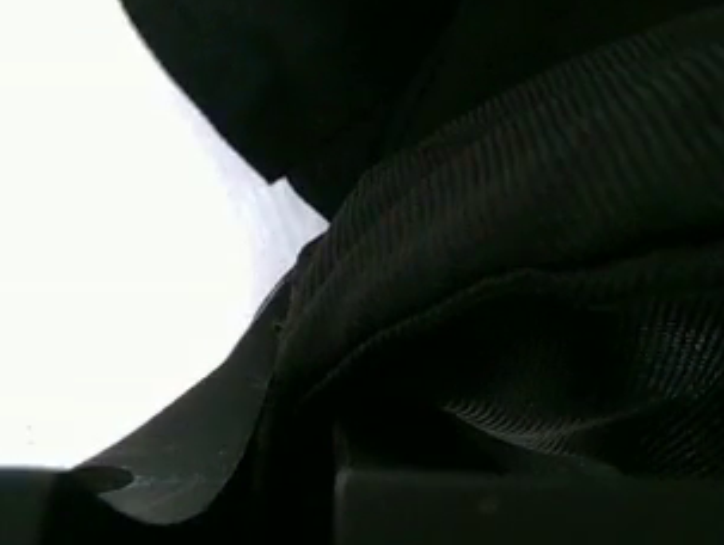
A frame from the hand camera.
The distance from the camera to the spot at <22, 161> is twenty centimetres.
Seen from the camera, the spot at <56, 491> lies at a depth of three centimetres.
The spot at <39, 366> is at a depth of twenty-three centimetres.
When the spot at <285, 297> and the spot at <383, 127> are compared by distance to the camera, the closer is the spot at <285, 297>.
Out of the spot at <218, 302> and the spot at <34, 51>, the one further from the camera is the spot at <218, 302>.
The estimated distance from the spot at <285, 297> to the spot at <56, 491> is ten centimetres.
